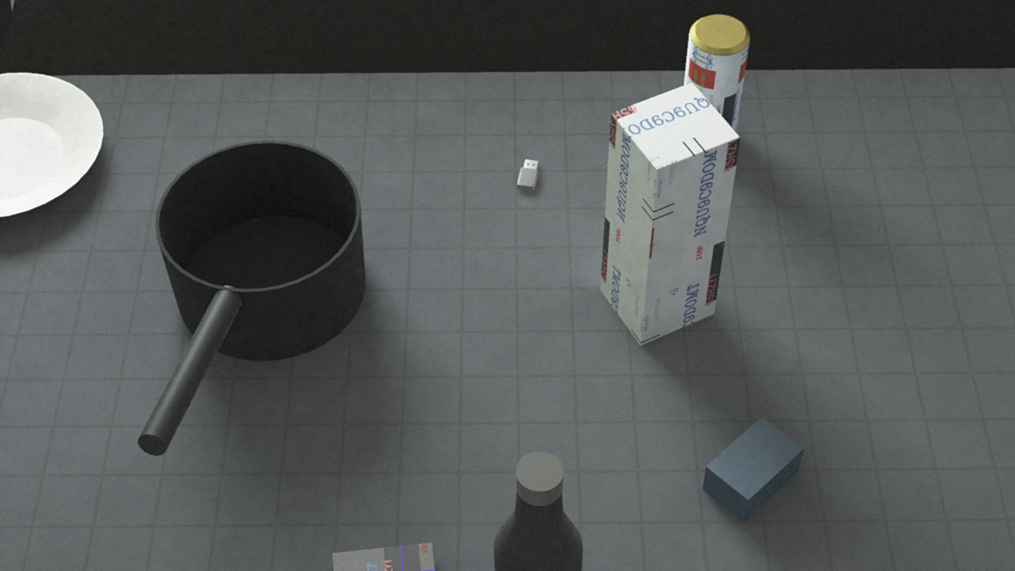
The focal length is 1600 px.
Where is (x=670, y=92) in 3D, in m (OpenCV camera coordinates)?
(0.127, -0.150, 1.245)

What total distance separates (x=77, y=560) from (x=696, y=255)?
54.3cm

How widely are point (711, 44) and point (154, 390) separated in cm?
56.4

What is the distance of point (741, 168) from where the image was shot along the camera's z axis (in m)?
1.49

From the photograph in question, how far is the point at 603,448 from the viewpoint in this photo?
1291 millimetres

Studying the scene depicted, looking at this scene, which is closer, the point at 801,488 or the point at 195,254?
the point at 801,488

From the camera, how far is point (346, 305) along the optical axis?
1.35m

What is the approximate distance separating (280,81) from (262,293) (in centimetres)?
35.9

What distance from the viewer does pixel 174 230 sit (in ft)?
4.50

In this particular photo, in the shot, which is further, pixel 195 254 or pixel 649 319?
pixel 195 254

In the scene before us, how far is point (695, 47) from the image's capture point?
140.7 cm

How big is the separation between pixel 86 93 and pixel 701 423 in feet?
2.27

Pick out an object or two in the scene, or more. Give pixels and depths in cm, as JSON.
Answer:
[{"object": "plug", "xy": [528, 176], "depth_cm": 147.4}, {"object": "can", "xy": [718, 63], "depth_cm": 140.5}]

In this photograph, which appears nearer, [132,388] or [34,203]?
[132,388]

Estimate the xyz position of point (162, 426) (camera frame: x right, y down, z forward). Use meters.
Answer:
(-0.250, 0.102, 1.158)

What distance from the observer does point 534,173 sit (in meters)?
1.48

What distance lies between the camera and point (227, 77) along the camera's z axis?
1573mm

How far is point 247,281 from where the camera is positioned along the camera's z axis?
4.594 ft
